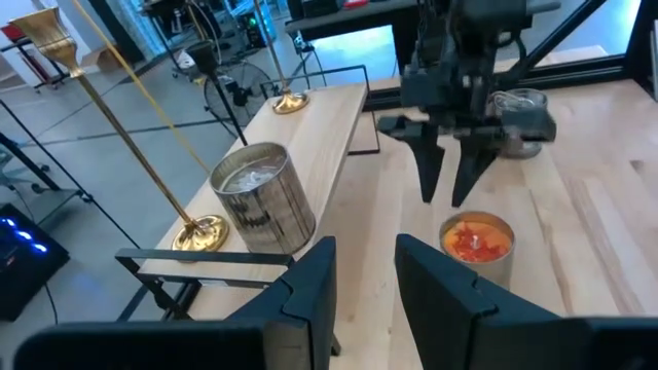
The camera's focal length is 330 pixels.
the shiny tin at pixel x=261, y=197 horizontal side vs hand = left
forward reach from the jaw tips to the shiny tin at pixel x=261, y=197 = 6.3 inches
